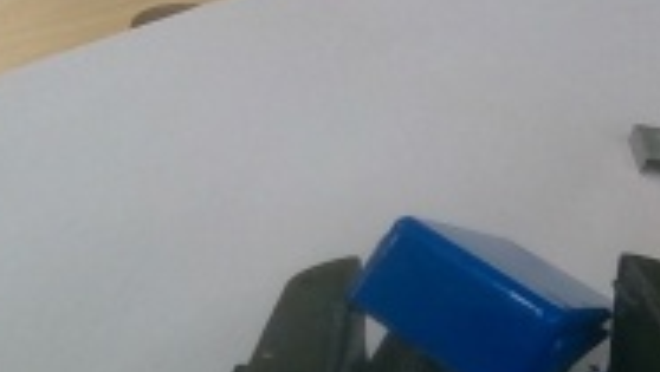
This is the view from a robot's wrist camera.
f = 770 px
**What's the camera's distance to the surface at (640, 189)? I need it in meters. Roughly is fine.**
Around 0.28 m.

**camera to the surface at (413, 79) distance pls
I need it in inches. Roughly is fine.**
Close to 13 in.

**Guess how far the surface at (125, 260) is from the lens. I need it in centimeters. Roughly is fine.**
About 23 cm.

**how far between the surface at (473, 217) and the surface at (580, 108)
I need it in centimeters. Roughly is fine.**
About 10 cm.

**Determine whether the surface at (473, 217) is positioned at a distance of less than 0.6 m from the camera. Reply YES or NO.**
YES.

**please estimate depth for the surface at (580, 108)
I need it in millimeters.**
326 mm.

